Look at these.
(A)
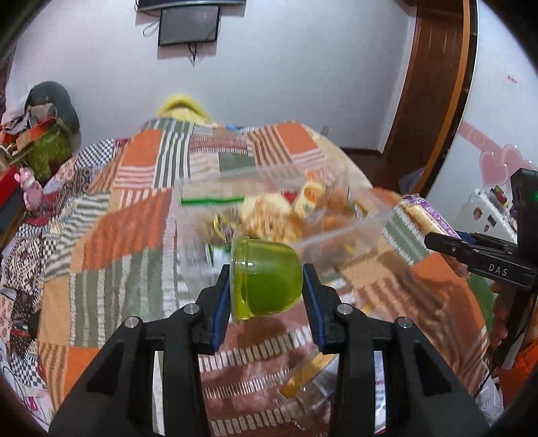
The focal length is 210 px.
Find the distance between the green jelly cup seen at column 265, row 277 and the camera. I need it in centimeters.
9.7 centimeters
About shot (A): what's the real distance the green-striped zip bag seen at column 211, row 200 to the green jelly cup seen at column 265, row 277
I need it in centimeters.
16.1 centimeters
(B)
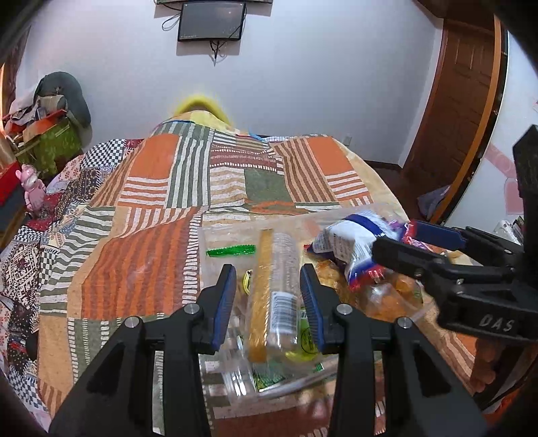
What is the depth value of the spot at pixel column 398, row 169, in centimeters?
203.2 centimeters
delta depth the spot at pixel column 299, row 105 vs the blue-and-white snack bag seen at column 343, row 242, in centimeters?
121.9 centimeters
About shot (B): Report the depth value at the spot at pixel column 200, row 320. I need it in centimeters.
7.1 centimeters
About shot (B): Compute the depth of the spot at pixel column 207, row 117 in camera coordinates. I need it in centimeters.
66.7 centimeters
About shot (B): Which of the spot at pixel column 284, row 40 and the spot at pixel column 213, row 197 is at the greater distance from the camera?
the spot at pixel column 284, row 40
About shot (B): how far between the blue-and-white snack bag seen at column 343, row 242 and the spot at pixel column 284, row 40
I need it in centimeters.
146.6 centimeters
